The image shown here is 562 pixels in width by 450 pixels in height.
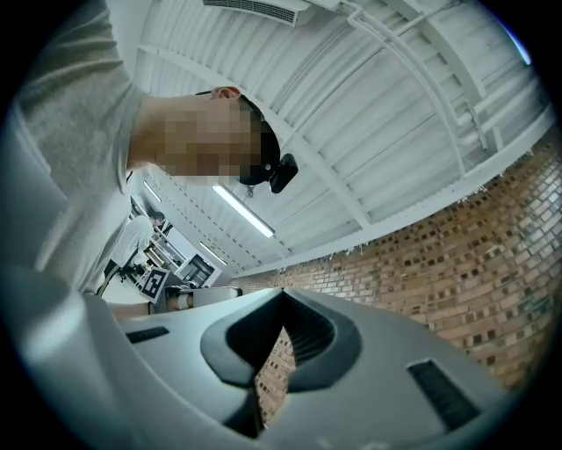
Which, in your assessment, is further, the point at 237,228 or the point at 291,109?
the point at 237,228

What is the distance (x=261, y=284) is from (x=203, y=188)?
2.389 m

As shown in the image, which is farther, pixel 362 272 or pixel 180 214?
pixel 180 214

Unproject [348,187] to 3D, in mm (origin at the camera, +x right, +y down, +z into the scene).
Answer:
(748, -397, 1376)

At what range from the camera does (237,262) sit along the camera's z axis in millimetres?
4771

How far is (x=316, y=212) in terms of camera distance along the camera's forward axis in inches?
71.06

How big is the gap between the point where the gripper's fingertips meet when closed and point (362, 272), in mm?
1211

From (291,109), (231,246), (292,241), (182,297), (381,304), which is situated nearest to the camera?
(182,297)

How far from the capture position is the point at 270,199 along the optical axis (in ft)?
6.689

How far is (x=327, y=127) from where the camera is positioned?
107.7cm

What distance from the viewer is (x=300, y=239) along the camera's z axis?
2.358 meters

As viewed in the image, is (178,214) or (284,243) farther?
(178,214)

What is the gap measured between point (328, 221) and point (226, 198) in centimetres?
152.3

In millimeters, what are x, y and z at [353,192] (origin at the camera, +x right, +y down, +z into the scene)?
(821, -344, 1391)

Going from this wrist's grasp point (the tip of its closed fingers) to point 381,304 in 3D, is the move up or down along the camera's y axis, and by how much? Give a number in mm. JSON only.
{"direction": "down", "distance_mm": 496}

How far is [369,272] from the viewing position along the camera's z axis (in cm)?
95.7

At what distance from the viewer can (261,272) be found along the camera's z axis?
2976 millimetres

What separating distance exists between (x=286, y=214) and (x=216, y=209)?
1.850 meters

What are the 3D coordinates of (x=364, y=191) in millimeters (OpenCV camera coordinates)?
(924, -353, 1313)

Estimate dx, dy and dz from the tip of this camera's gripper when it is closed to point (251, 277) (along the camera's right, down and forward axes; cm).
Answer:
(-78.3, 137.8, 320.5)

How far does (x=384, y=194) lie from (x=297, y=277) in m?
1.489

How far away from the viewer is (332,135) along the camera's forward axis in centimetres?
111.1

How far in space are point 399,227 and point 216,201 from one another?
3093mm

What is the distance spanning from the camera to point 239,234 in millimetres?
3228

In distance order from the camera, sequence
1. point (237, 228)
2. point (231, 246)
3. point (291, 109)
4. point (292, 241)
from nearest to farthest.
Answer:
point (291, 109)
point (292, 241)
point (237, 228)
point (231, 246)

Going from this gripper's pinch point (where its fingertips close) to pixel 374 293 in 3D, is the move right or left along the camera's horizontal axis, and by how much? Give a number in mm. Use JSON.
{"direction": "right", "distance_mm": 683}

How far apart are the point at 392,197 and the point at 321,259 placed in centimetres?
111.4
